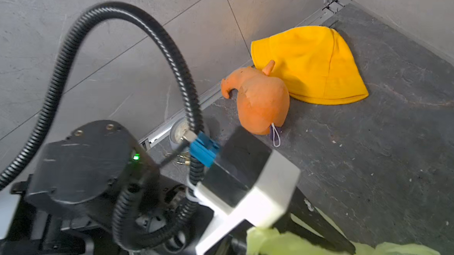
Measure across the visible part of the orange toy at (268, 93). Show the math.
Physical size ≈ 10.5 cm
Edges: (237, 109), (286, 85)
Apparent size = √((286 - 237)² + (109 - 85)²) = 55 px
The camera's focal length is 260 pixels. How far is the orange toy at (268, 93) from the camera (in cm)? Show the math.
Distance = focal length · physical size / apparent size = 260 · 10.5 / 55 = 49.6 cm
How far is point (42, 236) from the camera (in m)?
0.211
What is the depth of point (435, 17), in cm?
50.0
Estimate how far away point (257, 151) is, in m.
0.145
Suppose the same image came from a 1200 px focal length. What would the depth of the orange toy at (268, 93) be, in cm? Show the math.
Distance = focal length · physical size / apparent size = 1200 · 10.5 / 55 = 229.1 cm
